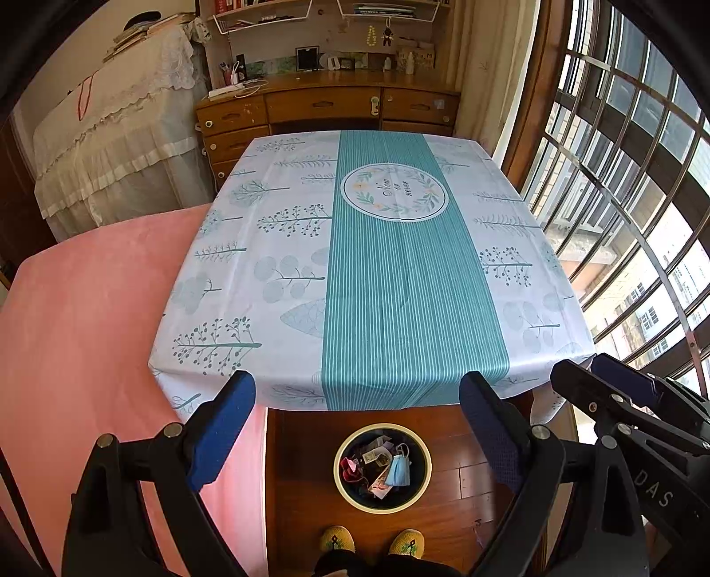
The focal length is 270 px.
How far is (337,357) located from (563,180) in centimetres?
107.9

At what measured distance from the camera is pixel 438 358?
1.001ft

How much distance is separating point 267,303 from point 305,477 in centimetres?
70.9

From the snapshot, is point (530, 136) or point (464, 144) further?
point (530, 136)

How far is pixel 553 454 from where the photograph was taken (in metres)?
0.06

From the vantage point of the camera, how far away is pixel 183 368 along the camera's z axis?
0.29 meters

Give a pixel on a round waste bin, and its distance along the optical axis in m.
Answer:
(341, 481), 0.571 m

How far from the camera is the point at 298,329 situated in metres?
0.33

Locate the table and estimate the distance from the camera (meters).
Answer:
[381,275], 0.372 meters

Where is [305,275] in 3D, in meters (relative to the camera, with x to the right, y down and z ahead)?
(-0.067, -0.034, 0.371)

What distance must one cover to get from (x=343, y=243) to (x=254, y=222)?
0.546 feet

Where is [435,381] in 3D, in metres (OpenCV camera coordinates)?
(0.095, 0.095, 0.299)

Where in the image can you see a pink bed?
(80, 319)

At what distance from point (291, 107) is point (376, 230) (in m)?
0.93

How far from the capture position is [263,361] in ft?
0.99

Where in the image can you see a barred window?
[630,186]

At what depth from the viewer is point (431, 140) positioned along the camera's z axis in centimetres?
63.9

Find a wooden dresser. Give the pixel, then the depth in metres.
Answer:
[328, 106], 0.948 metres

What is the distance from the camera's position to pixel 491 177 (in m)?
0.54

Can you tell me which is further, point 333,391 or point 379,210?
point 379,210

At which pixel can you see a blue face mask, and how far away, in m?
[398,470], 0.629 m

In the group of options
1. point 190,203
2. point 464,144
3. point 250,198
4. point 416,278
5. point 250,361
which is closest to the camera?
point 250,361

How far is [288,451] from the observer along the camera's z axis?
0.80 metres
